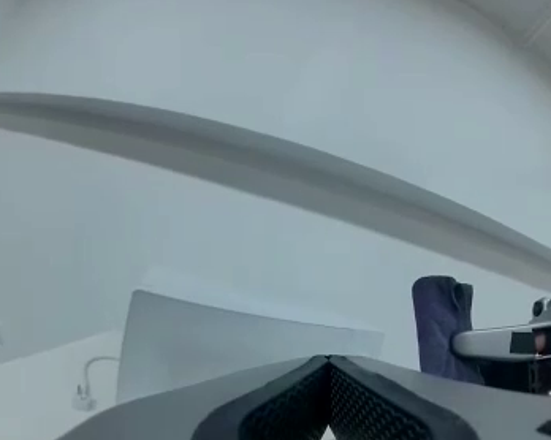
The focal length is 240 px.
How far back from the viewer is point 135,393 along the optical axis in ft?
0.85

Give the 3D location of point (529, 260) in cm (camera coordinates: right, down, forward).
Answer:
(130.4, 19.1, 80.1)

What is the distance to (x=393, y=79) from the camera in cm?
83.5

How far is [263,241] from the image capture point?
0.88 m

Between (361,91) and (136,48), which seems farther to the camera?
(136,48)

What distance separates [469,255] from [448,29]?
128.4 cm

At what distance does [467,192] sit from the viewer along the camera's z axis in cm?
72.2

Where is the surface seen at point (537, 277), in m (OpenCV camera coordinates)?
(1.377, 0.291, 0.780)

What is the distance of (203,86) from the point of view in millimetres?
836

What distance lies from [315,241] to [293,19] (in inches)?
38.96

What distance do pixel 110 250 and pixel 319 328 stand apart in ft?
2.99

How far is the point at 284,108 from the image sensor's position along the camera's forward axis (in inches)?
31.61

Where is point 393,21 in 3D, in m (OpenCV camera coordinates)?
(0.539, -1.031, 0.929)

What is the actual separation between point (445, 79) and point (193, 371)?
1.35 m

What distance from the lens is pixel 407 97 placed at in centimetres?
81.4

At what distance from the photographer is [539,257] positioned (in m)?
0.77

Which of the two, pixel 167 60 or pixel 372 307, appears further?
pixel 167 60

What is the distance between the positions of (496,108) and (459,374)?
1327 millimetres

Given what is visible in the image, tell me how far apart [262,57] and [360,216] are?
2.413 feet

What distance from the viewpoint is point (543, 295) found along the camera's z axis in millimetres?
757
